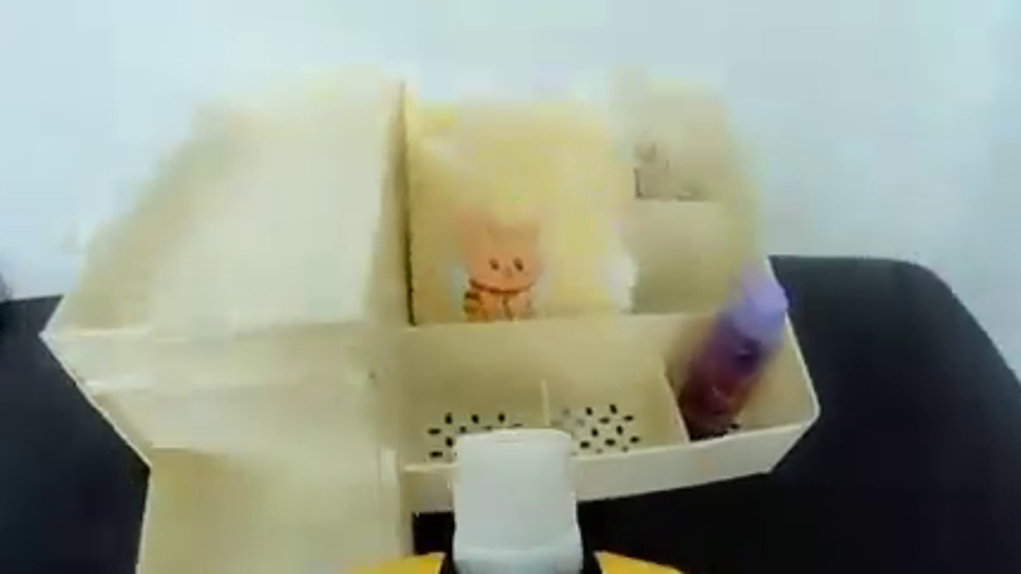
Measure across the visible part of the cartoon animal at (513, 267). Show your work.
Physical span ≈ 4.2 cm
Edge pixels: (465, 267), (541, 267)
Span in the image = 541 − 465 = 76 px
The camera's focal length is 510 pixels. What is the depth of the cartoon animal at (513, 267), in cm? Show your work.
Distance = focal length × physical span / span in the image = 510 × 4.2 / 76 = 28.2 cm
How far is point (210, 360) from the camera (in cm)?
15.1
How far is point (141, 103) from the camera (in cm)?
25.5
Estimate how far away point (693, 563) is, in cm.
23.3
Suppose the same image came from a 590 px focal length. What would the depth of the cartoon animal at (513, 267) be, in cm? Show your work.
Distance = focal length × physical span / span in the image = 590 × 4.2 / 76 = 32.6 cm
